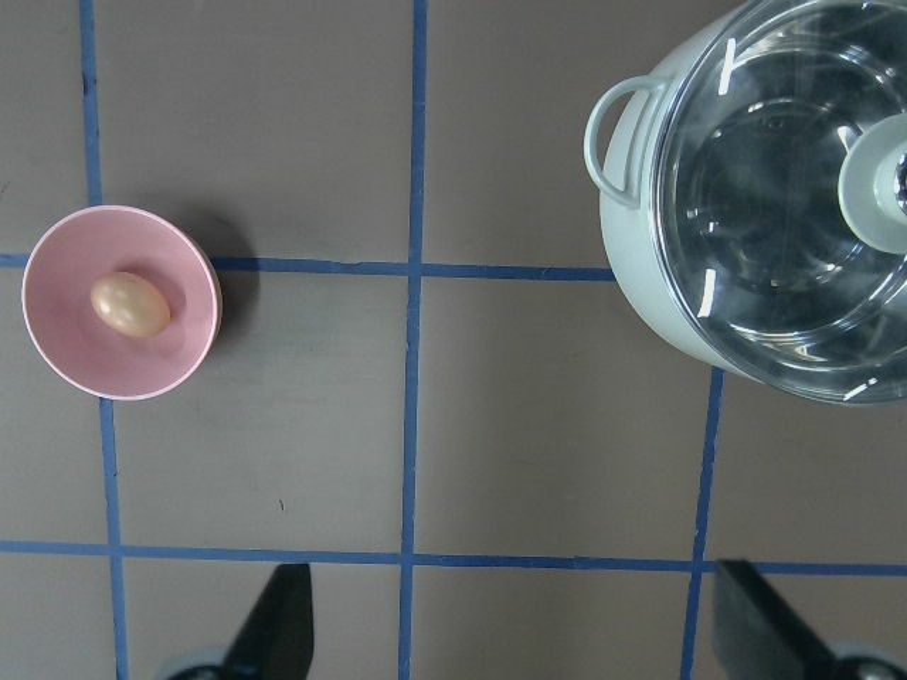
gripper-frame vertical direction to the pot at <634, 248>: up
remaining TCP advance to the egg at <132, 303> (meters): 0.33
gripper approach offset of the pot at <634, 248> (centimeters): 26
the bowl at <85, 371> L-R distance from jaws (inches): left 11
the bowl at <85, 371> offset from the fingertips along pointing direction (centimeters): 31
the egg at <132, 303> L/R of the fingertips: left
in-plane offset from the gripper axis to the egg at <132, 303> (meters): left 0.25, up 0.05
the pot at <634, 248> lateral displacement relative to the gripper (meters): right 0.10
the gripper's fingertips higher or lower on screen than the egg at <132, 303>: lower
